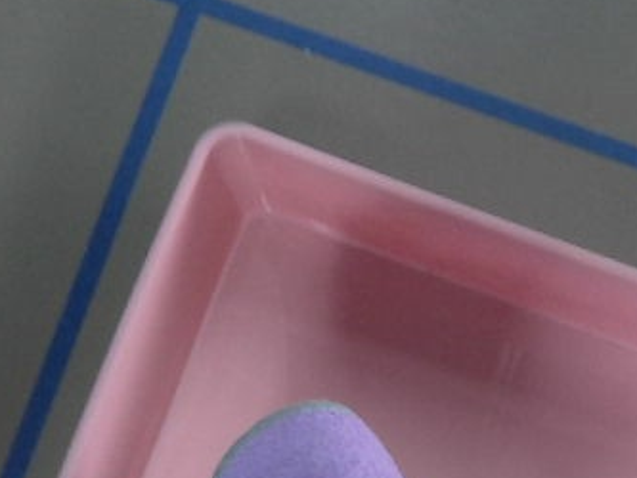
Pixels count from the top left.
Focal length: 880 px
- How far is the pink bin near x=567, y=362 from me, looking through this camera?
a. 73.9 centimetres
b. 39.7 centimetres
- b
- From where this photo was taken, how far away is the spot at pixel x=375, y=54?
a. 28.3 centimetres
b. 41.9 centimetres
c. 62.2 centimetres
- b
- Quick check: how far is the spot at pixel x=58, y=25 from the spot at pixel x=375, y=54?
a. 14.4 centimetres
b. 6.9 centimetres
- a
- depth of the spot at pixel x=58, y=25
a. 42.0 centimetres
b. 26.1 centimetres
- a
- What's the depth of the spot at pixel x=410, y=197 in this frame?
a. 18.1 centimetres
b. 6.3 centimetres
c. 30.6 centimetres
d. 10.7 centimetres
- c
